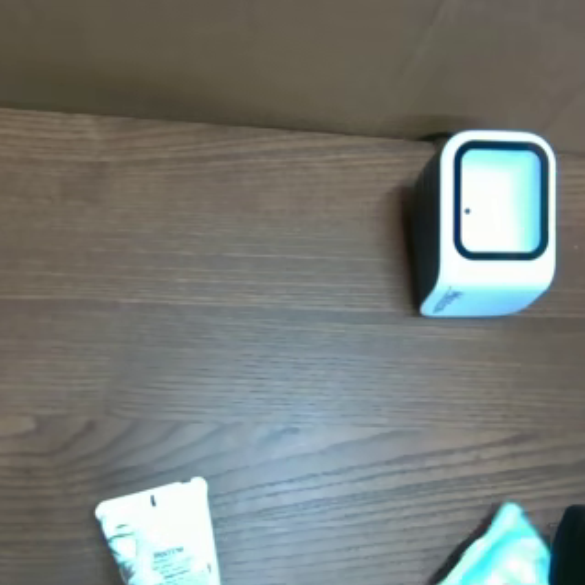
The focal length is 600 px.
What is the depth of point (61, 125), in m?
0.491
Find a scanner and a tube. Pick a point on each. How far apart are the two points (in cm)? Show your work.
Scanner: at (488, 220), depth ≈ 42.5 cm
Tube: at (169, 569), depth ≈ 37.0 cm
Gap across the image ≈ 31.8 cm
Depth gap = 42.5 - 37.0 = 5.5 cm
Total distance = √(gap across the image² + depth gap²) = √(31.8² + 5.5²) = 32.3 cm
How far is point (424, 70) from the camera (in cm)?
45.0
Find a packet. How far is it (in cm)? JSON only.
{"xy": [499, 582], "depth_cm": 40.8}
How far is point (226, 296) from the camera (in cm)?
46.4
